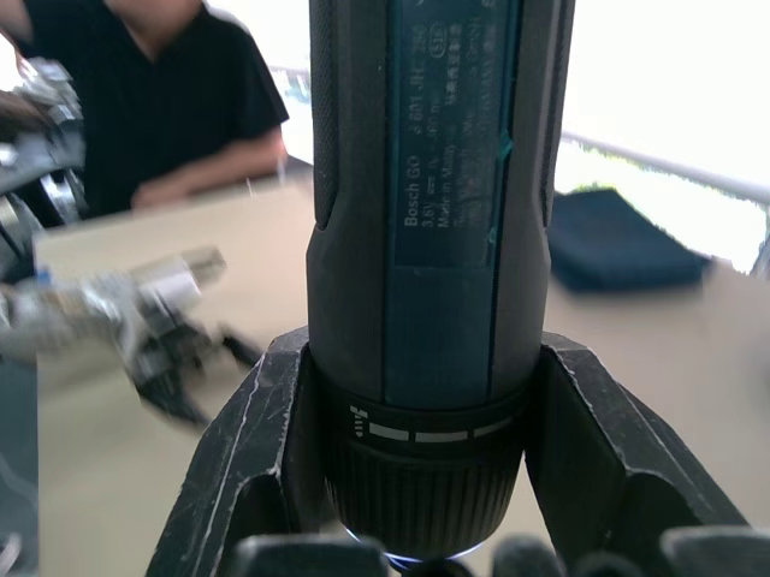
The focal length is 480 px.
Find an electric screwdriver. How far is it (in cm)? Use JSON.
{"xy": [439, 93], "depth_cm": 5.7}
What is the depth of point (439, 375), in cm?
6.7
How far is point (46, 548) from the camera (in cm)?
31.1
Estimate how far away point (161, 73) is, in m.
0.884
